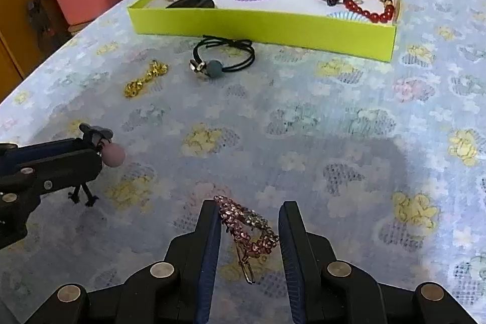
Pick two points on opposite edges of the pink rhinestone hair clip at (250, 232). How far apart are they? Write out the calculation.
Real span ≈ 1.7 cm
Edges: (233, 239), (270, 225)
Apparent span = sqrt((270 - 233)^2 + (239 - 225)^2) = 40 px
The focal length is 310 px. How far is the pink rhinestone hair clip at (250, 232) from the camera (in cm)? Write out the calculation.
Distance = focal length * real span / apparent span = 310 * 1.7 / 40 = 13.2 cm
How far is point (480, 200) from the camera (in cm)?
13.6
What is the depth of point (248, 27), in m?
0.265
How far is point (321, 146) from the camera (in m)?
0.182
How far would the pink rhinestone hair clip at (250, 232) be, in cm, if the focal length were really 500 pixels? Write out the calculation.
Distance = focal length * real span / apparent span = 500 * 1.7 / 40 = 21.2 cm
